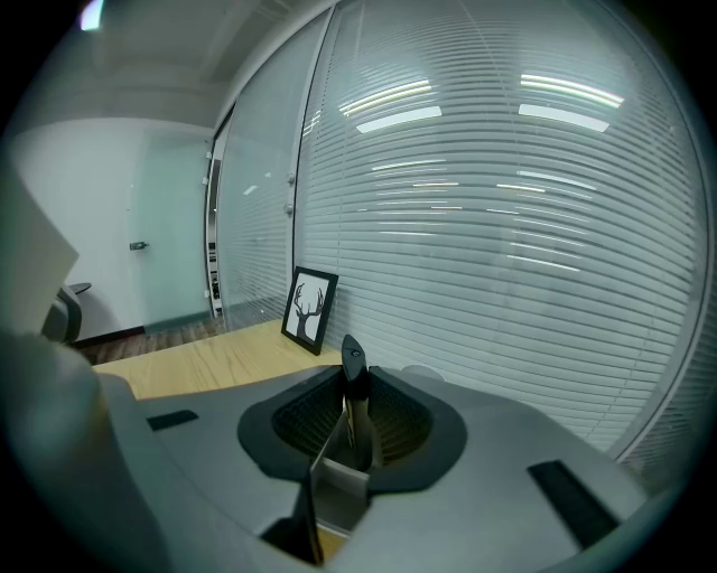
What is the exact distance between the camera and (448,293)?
0.297 m

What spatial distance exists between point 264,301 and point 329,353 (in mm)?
437

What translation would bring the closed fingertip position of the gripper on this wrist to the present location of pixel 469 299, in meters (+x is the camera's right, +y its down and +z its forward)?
(0.208, -0.025, 0.169)

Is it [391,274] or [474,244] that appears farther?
[391,274]

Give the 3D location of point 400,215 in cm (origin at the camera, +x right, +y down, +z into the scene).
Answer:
(8.4, -14.1, 32.8)

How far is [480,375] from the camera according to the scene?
0.273m

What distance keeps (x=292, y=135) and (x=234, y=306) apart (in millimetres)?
1017

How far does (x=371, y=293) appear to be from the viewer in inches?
15.47

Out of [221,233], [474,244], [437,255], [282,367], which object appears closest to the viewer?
[474,244]

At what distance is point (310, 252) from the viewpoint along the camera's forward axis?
0.492m

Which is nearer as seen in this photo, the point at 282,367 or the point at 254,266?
the point at 282,367

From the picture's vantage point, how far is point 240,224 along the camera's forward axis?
754mm

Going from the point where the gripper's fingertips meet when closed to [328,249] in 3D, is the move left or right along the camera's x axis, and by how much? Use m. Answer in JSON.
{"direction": "left", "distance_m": 0.077}

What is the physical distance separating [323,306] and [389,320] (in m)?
0.159

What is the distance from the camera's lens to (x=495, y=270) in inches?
9.63

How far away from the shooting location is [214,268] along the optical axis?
5.929 feet

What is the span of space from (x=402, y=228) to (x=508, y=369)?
1.152 ft

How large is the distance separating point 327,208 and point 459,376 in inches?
20.30

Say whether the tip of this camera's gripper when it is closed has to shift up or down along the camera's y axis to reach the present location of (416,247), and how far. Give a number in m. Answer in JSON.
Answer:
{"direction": "up", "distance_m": 0.125}

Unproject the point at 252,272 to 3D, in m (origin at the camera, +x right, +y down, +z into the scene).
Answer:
(-0.502, -0.055, 0.716)

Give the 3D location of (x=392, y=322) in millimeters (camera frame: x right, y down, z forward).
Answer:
(74, 87, 371)

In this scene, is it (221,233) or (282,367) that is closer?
(282,367)

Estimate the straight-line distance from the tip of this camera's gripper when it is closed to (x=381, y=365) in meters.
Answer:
0.338

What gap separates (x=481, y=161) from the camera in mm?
223

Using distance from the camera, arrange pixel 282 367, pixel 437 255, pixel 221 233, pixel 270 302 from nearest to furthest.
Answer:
pixel 437 255 < pixel 282 367 < pixel 270 302 < pixel 221 233

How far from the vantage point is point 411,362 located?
356 mm

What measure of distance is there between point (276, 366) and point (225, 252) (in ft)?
3.343
